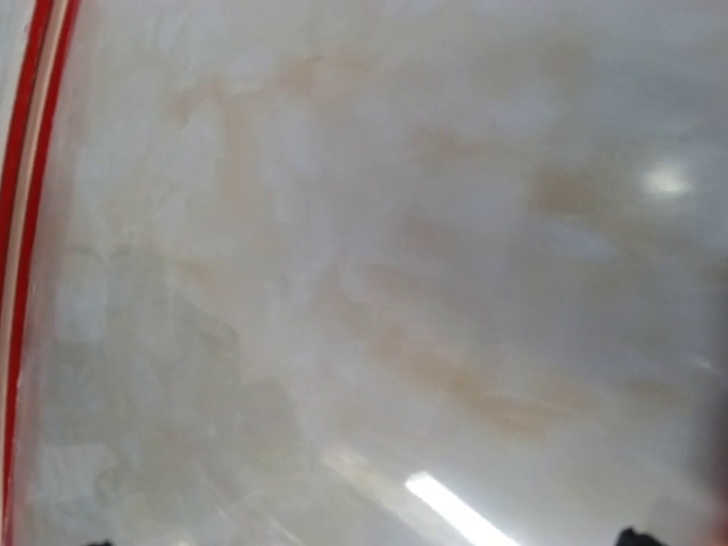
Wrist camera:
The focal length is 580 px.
<question>If you measured straight from the spot at pixel (601, 445) to the spot at pixel (471, 54) with a ruler, what would you get? Roughly is fine.</question>
<answer>From the spot at pixel (601, 445) to the spot at pixel (471, 54) it is 4 inches.</answer>
<question>Distance of the spot at pixel (471, 54) from the lens? Roughly is fine.</question>
<answer>The spot at pixel (471, 54) lies at roughly 5 inches from the camera.</answer>
<question>Less than 5 inches from the camera: is that where the spot at pixel (99, 515) is? Answer yes or no.</question>
<answer>No.</answer>
<question>Estimate the camera's range to the spot at pixel (347, 89). Roughly is fine.</question>
<answer>The spot at pixel (347, 89) has a depth from the camera of 6 inches.</answer>
<question>Let me check the distance from the spot at pixel (448, 200) to the spot at pixel (99, 515). Roughly is fine.</question>
<answer>In the real scene, the spot at pixel (448, 200) and the spot at pixel (99, 515) are separated by 8 inches, point to point.</answer>
<question>Ranking the spot at pixel (601, 445) and the spot at pixel (88, 505) by distance from the camera, which comes out farther?</question>
<answer>Comparing how far the spot at pixel (601, 445) and the spot at pixel (88, 505) are from the camera, the farther is the spot at pixel (88, 505).</answer>
<question>From the viewpoint of this shot, is the spot at pixel (124, 212) under 4.9 inches away? Answer yes or no.</question>
<answer>No.</answer>
<question>Camera distance of the spot at pixel (448, 200)? Roughly is fine.</question>
<answer>The spot at pixel (448, 200) appears at a camera distance of 5 inches.</answer>
